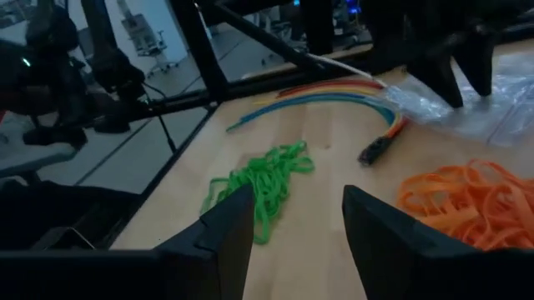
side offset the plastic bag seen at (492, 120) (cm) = right 23.2
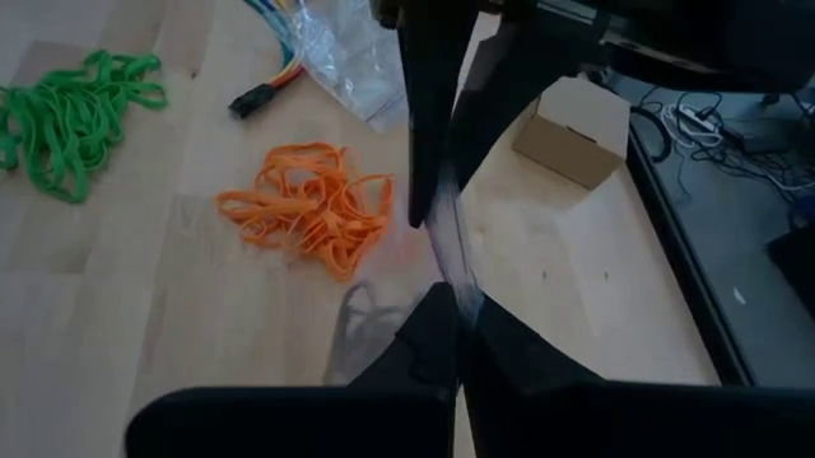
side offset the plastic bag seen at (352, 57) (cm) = left 7.4
